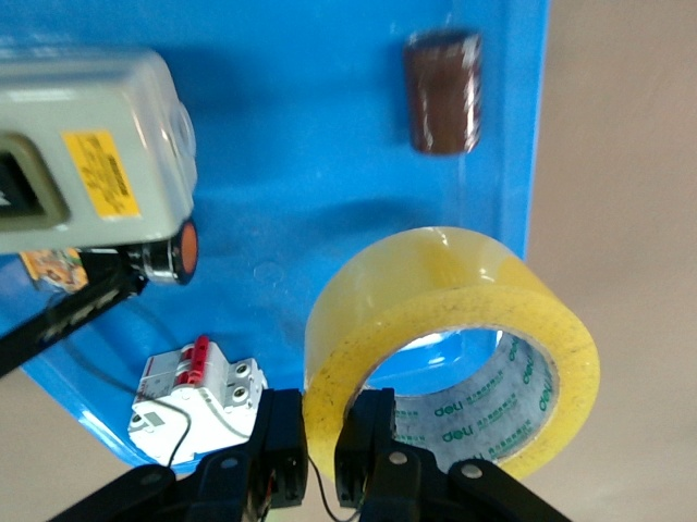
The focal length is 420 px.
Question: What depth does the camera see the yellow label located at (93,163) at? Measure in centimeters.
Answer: 12.7 cm

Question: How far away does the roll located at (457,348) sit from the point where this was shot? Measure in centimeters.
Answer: 28.2 cm

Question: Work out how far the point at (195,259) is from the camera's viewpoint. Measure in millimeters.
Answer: 199 mm

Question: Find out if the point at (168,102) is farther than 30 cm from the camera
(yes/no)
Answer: No

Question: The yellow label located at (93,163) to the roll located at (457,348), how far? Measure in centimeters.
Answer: 23.2 cm

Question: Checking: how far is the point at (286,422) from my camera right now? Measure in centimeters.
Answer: 13.8 cm

